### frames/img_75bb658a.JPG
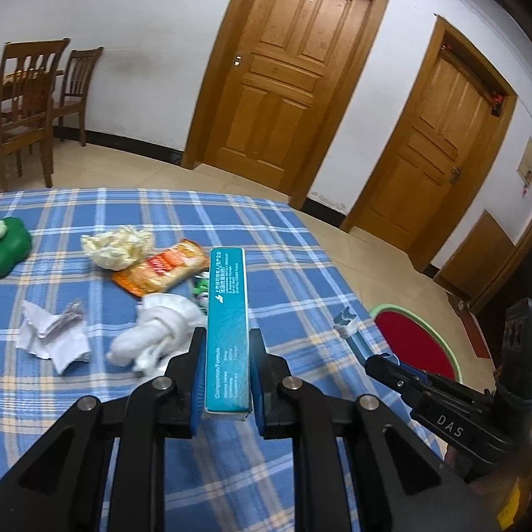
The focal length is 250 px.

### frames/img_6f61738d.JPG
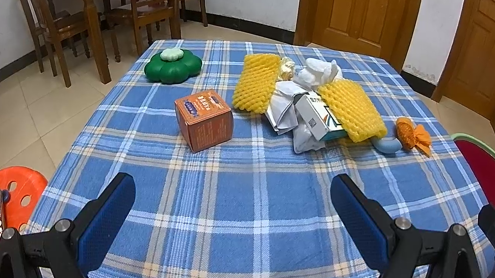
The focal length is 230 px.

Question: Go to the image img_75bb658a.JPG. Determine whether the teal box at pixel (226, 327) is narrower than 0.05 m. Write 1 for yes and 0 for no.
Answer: 1

